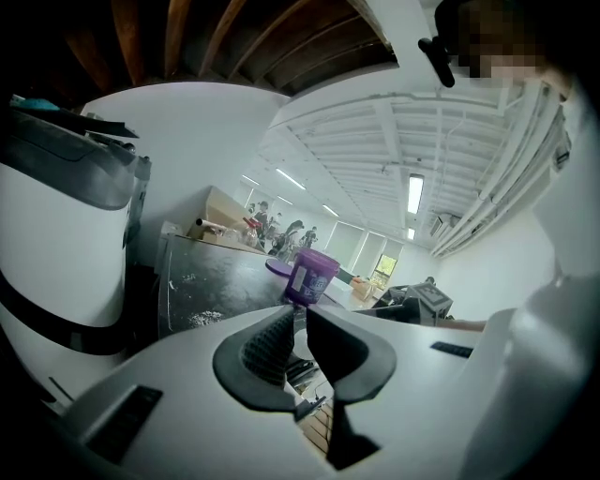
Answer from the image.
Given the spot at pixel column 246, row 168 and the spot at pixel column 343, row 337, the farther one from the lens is the spot at pixel column 246, row 168.
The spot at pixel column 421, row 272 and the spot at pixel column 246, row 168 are four hundred ninety centimetres apart.
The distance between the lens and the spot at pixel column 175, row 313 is eighteen centimetres.
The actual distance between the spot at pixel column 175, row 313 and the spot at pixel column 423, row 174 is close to two hundred forty-eight centimetres.
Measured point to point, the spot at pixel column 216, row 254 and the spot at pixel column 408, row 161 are two hundred forty-six centimetres apart.
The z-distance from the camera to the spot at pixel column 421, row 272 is three hundred thirty-two centimetres.
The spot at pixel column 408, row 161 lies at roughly one hundred fifty-nine centimetres from the camera.
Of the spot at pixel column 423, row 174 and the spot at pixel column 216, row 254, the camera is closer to the spot at pixel column 216, row 254.
